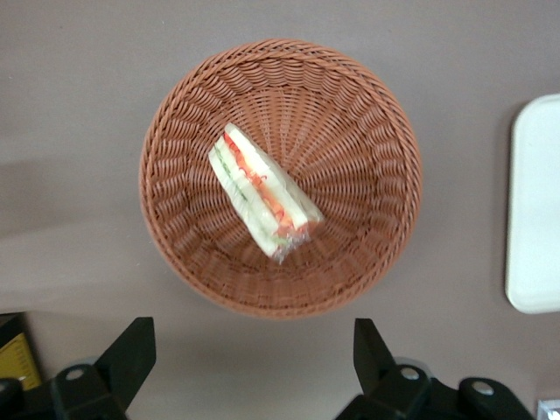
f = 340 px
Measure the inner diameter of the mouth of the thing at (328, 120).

approximately 11 inches

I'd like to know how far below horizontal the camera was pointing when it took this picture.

approximately 76 deg

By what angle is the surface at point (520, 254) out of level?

approximately 4 deg

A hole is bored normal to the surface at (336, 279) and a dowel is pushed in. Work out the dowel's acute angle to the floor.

approximately 31 deg

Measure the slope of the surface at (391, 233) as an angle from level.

approximately 64 deg

